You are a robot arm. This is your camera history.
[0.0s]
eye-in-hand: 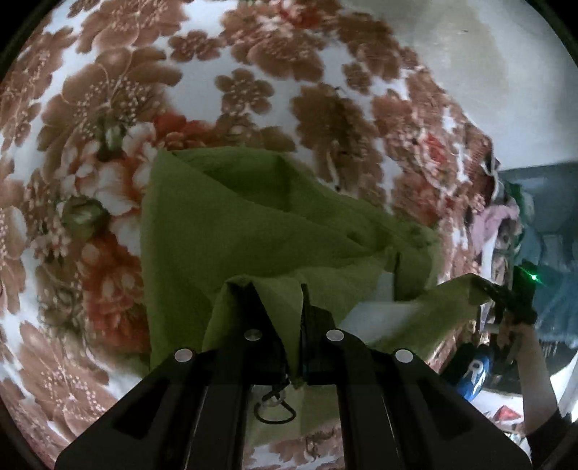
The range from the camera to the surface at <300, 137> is 302 millimeters.
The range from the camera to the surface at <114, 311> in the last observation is 180 millimeters.
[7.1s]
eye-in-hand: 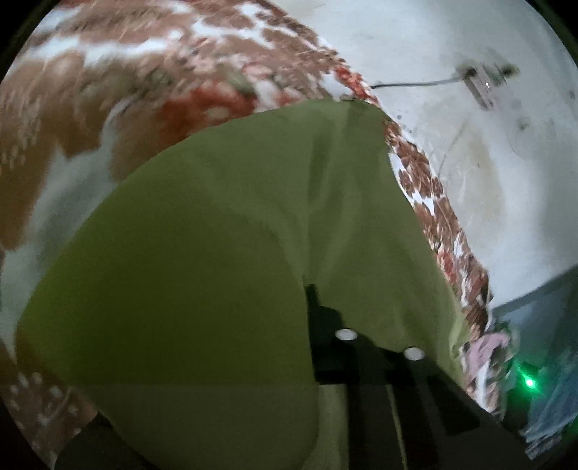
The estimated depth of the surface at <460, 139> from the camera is 580 millimeters.
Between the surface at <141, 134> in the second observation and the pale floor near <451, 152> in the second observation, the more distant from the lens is the pale floor near <451, 152> in the second observation.
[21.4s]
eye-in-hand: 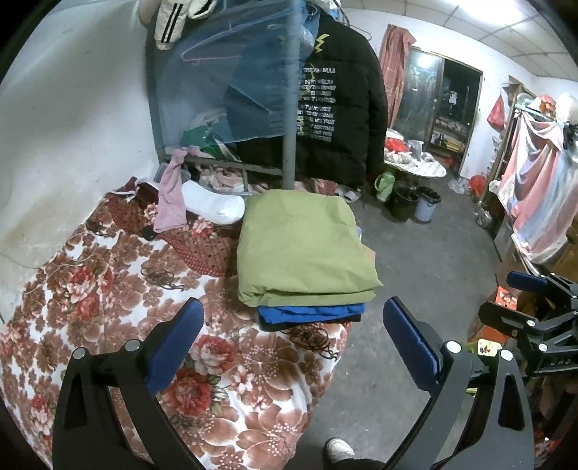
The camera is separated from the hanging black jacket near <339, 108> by 665 millimeters.
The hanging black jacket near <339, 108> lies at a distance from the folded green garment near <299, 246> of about 517 millimeters.
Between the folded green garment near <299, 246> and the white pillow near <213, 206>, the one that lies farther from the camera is the white pillow.
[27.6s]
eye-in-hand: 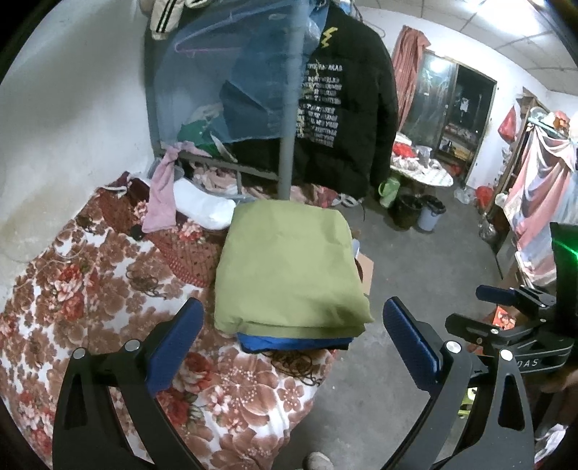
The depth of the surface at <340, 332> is 409 millimeters.
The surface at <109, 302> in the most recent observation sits 555 millimeters from the camera.
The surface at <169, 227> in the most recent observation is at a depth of 840 millimeters.
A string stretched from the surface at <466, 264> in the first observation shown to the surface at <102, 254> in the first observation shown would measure 1089 millimeters.
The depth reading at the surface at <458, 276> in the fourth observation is 1510 millimeters.
